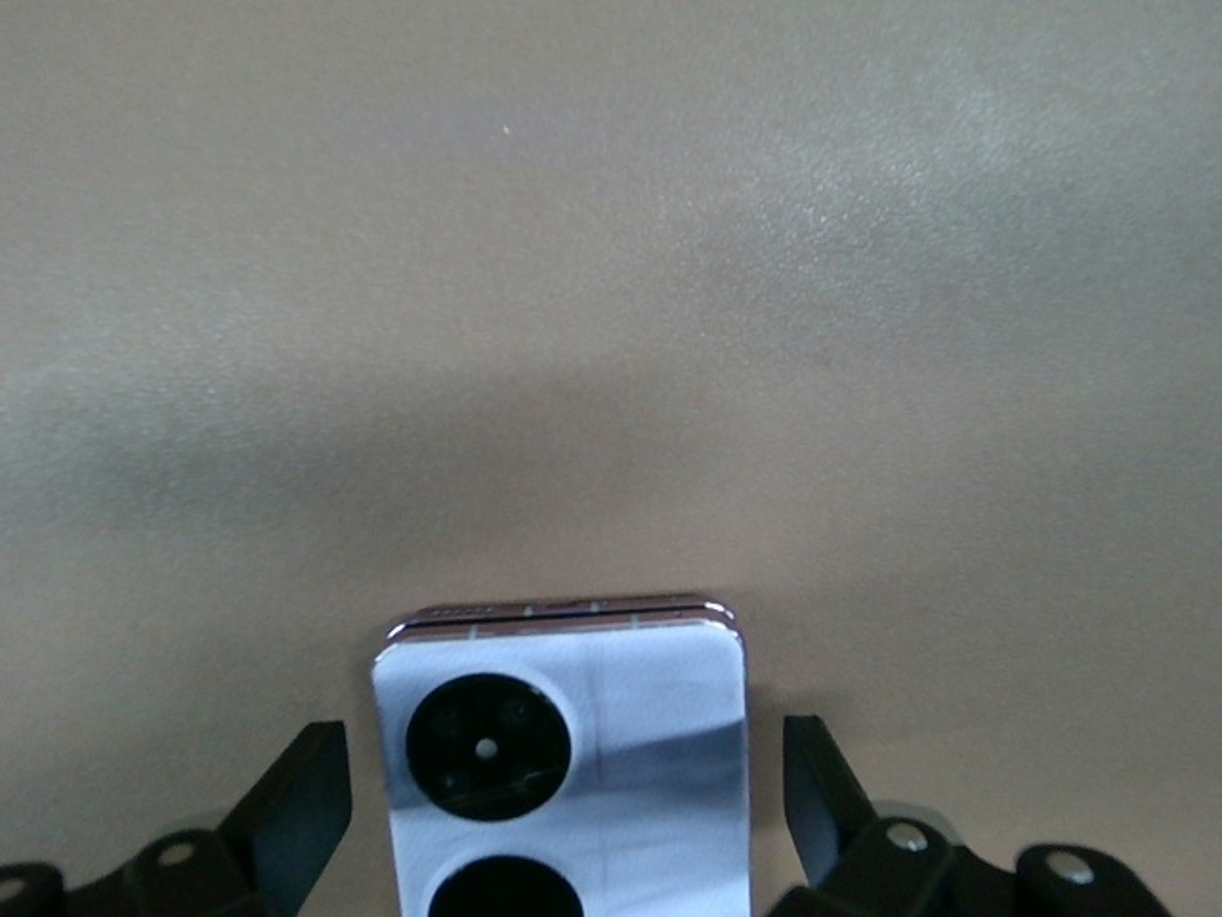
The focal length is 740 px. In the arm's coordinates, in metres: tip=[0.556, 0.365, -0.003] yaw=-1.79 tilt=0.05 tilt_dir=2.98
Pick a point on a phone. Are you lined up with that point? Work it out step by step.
Phone: pixel (558, 755)
Spot straight below the gripper: (567, 730)
Offset right in the image ~ -0.001 m
Offset up in the image ~ 0.008 m, ignoring height (the point only appears below the landing spot because of the viewpoint)
Image right, in the arm's axes = (cos(yaw), sin(yaw)) = (cos(-1.79), sin(-1.79)) = (-0.217, -0.976)
Image up, in the arm's axes = (-sin(yaw), cos(yaw)) = (0.976, -0.217)
Move = offset right * image right + offset up * image up = -0.001 * (-0.217, -0.976) + 0.008 * (0.976, -0.217) = (0.008, -0.001) m
Target = tip + move = (0.556, 0.365) + (0.008, -0.001) = (0.564, 0.364) m
Length of the move = sqrt(0.008**2 + (-0.001)**2) = 0.008 m
Lined up (within 0.02 m)? 0.008 < 0.02, so yes
